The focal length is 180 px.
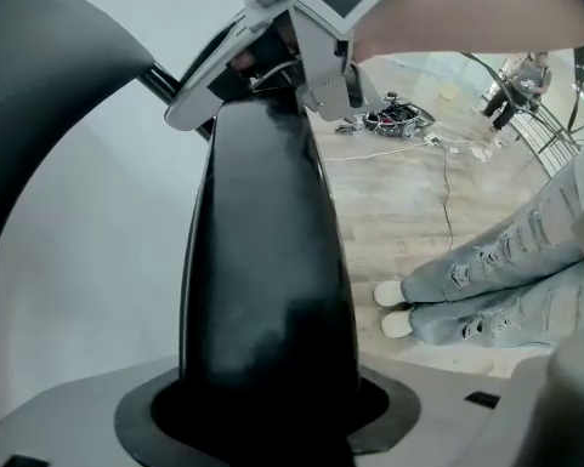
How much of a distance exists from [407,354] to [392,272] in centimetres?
37.2

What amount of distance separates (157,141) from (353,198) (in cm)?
95.1

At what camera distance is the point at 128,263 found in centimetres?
18.2

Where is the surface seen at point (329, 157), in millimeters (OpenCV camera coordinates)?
(251, -505, 1191)

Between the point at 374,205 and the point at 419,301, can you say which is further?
the point at 374,205

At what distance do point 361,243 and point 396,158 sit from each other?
77.3 centimetres

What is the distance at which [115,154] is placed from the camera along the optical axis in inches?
6.72

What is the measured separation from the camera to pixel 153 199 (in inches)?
9.58

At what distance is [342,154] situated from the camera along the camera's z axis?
1.203 meters

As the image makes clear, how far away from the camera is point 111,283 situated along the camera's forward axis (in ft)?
0.494

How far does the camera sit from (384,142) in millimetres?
1291

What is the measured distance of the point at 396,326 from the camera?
64.2cm

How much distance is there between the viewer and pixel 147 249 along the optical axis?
22.1 cm

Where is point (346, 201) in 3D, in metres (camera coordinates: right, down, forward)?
(0.298, -0.175, 1.004)

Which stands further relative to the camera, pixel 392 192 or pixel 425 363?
pixel 392 192

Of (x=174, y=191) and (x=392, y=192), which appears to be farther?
(x=392, y=192)

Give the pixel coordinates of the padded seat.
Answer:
[268,279]

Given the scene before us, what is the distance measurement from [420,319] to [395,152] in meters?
1.143
